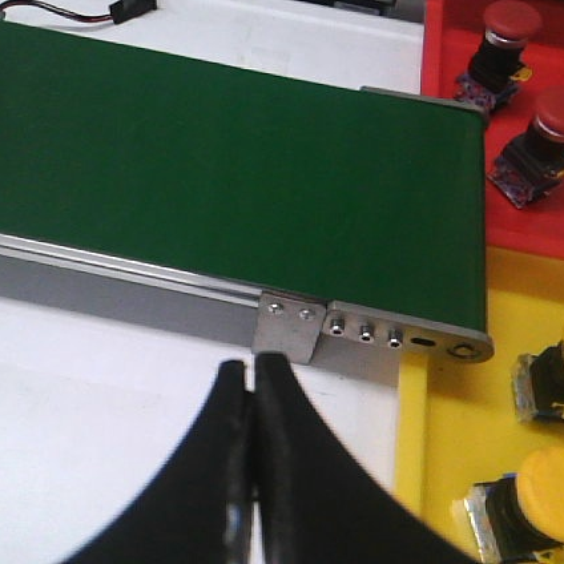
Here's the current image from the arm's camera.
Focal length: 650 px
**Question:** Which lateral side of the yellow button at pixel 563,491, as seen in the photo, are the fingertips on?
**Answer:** left

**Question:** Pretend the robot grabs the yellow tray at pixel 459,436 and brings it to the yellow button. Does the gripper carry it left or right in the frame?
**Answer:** right

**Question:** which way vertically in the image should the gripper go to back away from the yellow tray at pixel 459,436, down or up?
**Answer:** up

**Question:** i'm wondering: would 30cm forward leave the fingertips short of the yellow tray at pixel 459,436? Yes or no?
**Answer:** no

